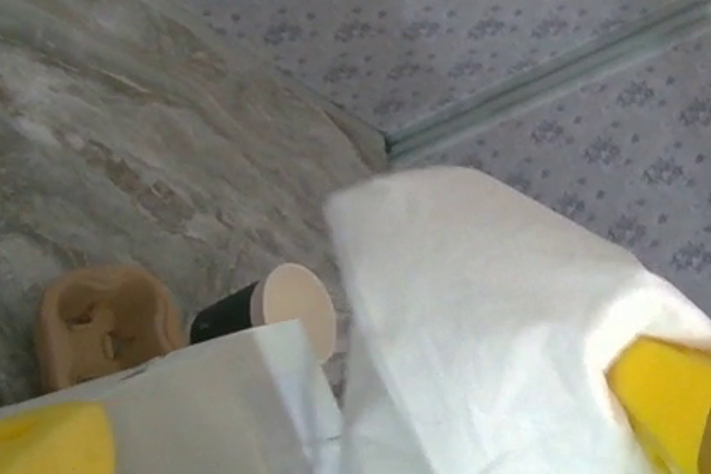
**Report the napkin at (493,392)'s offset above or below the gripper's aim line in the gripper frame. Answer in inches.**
down: 2.1

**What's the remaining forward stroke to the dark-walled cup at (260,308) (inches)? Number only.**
14.1

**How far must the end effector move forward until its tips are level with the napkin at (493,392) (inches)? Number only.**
2.7

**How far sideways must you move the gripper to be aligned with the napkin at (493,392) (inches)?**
right: 0.9

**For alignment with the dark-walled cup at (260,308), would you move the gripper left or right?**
left

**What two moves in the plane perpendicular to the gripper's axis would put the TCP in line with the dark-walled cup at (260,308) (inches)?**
left: 4.3; down: 9.3

